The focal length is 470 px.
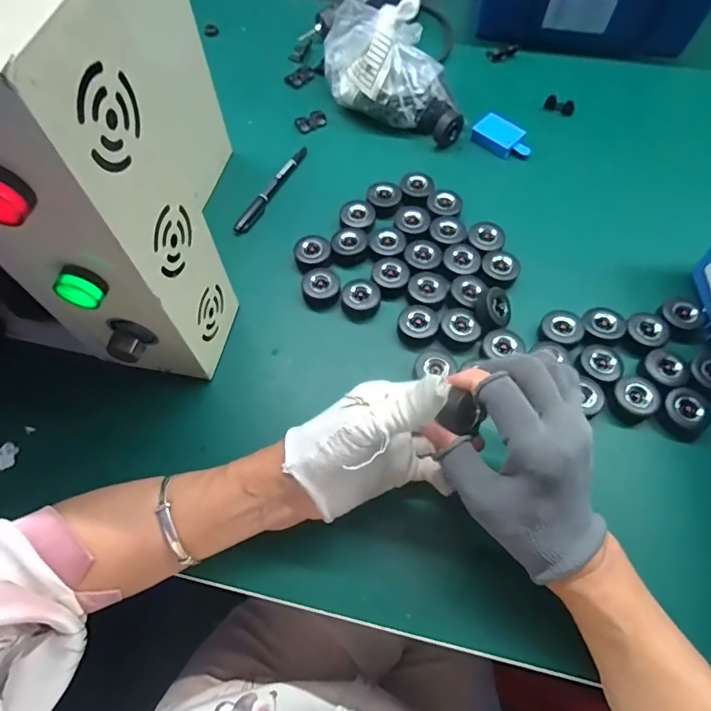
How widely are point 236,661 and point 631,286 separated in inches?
21.42

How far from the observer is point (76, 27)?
0.206 metres

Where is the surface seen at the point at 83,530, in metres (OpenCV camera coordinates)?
(-0.175, 0.113, 0.296)

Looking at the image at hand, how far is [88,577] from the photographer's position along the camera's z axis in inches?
11.68

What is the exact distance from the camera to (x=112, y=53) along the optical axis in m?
0.231

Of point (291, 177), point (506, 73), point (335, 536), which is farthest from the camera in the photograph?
point (506, 73)

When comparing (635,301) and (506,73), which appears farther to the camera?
(506,73)

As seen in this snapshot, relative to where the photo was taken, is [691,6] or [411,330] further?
[691,6]

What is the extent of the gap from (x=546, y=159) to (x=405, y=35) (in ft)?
0.695

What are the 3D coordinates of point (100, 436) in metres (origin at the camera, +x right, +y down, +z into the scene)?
(-0.229, 0.073, 0.415)

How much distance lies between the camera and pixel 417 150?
566 millimetres

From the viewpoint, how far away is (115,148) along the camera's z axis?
0.244 m

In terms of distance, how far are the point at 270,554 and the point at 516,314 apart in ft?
1.058

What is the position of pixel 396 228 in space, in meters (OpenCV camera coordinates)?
(0.043, -0.131, 0.487)

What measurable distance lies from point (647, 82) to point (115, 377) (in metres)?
0.723

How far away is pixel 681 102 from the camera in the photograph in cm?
60.1

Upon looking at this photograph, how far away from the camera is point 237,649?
0.452m

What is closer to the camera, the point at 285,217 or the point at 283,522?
the point at 283,522

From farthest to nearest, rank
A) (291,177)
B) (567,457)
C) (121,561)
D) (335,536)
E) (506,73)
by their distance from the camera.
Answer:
1. (506,73)
2. (291,177)
3. (335,536)
4. (121,561)
5. (567,457)

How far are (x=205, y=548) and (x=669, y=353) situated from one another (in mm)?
412

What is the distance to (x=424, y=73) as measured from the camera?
21.37 inches

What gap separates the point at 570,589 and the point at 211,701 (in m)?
0.314

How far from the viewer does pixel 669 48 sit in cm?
61.0
